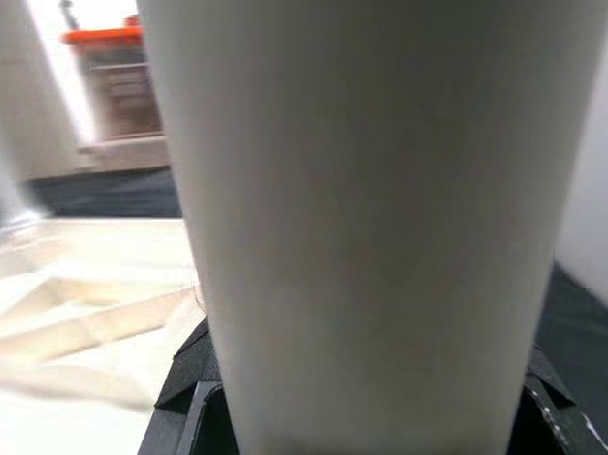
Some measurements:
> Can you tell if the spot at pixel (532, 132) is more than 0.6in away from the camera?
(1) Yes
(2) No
(1) Yes
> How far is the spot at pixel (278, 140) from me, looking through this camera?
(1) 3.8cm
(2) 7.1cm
(1) 3.8cm
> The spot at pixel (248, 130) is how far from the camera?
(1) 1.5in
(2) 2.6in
(1) 1.5in
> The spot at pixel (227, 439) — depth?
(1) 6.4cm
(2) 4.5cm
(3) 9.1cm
(1) 6.4cm
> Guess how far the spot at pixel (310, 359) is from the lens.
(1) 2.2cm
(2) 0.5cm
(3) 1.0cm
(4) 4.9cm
(4) 4.9cm
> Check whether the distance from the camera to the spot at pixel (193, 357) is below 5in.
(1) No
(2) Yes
(2) Yes
